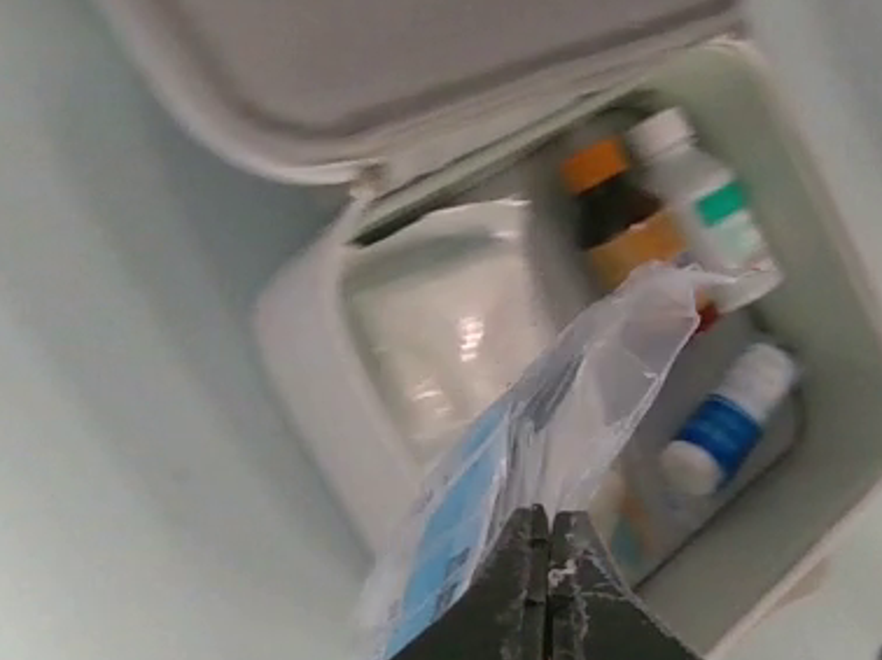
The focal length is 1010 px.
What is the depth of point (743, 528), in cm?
48.7
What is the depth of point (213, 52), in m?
0.336
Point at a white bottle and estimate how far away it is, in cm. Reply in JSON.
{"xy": [689, 178], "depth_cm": 48.1}
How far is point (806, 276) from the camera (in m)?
0.506
